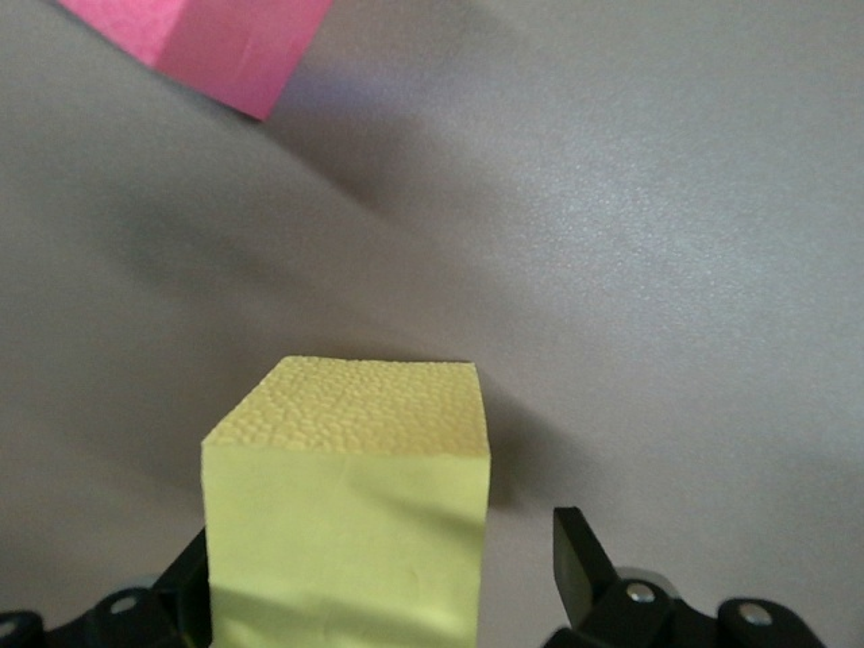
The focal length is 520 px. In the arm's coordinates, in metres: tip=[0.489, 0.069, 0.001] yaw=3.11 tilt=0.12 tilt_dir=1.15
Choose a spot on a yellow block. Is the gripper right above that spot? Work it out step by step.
Yellow block: pixel (355, 513)
Going straight down, the gripper lands at: (403, 503)
Gap right in the image: about -0.003 m
Gap up in the image: about 0.035 m
Image right, in the arm's axes = (cos(yaw), sin(yaw)) = (cos(3.11), sin(3.11)) = (-1.000, 0.032)
Image up, in the arm's axes = (-sin(yaw), cos(yaw)) = (-0.032, -1.000)
Move = gap right * image right + gap up * image up = -0.003 * (-1.000, 0.032) + 0.035 * (-0.032, -1.000) = (0.002, -0.035) m
Target = tip + move = (0.489, 0.069) + (0.002, -0.035) = (0.491, 0.034) m
Length of the move = sqrt(0.002^2 + (-0.035)^2) = 0.035 m
Lined up (within 0.02 m)? 0.035 >= 0.02, so no
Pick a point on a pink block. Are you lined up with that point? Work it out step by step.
Pink block: pixel (222, 41)
Going straight down, the gripper lands at: (403, 503)
Gap right in the image: about -0.029 m
Gap up in the image: about 0.128 m
Image right, in the arm's axes = (cos(yaw), sin(yaw)) = (cos(3.11), sin(3.11)) = (-1.000, 0.032)
Image up, in the arm's axes = (-sin(yaw), cos(yaw)) = (-0.032, -1.000)
Move = gap right * image right + gap up * image up = -0.029 * (-1.000, 0.032) + 0.128 * (-0.032, -1.000) = (0.025, -0.129) m
Target = tip + move = (0.489, 0.069) + (0.025, -0.129) = (0.514, -0.060) m
Length of the move = sqrt(0.025^2 + (-0.129)^2) = 0.131 m
Lined up (within 0.02 m)? 0.131 >= 0.02, so no
